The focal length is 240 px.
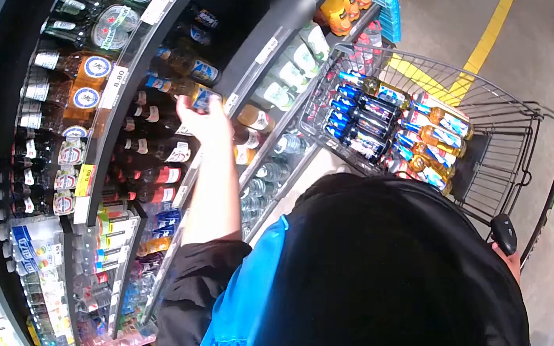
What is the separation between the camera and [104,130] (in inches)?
16.87

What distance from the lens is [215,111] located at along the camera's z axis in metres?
0.46

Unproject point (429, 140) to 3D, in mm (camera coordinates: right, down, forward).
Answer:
(554, -135, 758)

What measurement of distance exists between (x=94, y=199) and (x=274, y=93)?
69.3 cm

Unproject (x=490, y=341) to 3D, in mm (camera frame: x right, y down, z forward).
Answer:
(202, 149, 115)

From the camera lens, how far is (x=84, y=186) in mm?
453

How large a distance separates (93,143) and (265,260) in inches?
20.32

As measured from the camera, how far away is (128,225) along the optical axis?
26.33 inches

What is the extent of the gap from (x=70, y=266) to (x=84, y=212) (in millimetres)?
252

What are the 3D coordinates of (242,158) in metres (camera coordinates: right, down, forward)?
(-0.144, -0.062, 1.000)

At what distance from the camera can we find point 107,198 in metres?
0.62

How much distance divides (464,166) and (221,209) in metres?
0.83

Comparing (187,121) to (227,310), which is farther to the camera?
(187,121)

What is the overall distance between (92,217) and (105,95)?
0.33m

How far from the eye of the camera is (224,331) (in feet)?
0.57

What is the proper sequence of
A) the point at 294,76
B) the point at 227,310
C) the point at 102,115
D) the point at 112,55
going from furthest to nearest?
the point at 294,76 → the point at 102,115 → the point at 112,55 → the point at 227,310

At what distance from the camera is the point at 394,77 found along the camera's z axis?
1722 millimetres

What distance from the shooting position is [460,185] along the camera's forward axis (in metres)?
0.67

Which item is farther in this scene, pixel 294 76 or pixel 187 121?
pixel 294 76

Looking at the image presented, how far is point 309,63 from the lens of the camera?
927 mm

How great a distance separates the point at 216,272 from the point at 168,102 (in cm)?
55.2

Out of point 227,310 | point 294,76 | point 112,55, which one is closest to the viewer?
point 227,310

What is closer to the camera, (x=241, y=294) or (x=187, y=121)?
(x=241, y=294)
